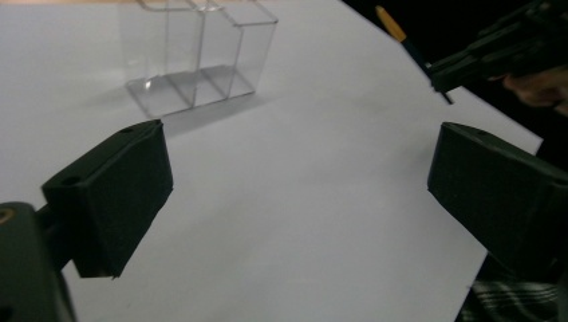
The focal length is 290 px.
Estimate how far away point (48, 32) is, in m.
0.297
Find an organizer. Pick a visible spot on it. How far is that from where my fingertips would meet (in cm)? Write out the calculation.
Where the fingertips would meet: at (296, 148), depth ≈ 10.8 cm
Organizer: at (196, 43), depth ≈ 23.3 cm
Ahead = object depth − fingertip depth = 23.3 − 10.8 = 12.5 cm
Right of the fingertips ≈ -7.5 cm
Down from the fingertips ≈ -9.0 cm
Straight-line distance = √(ahead² + right² + down²) = √(12.5² + (-7.5)² + (-9.0)²) = 17.1 cm
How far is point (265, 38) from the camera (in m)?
0.282
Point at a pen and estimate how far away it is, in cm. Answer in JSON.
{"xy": [397, 34], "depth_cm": 25.8}
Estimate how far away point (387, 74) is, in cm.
49.0
